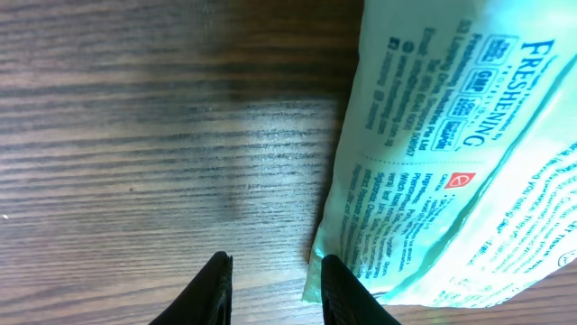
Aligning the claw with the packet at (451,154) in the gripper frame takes 0.044 meters right and 0.041 meters up.
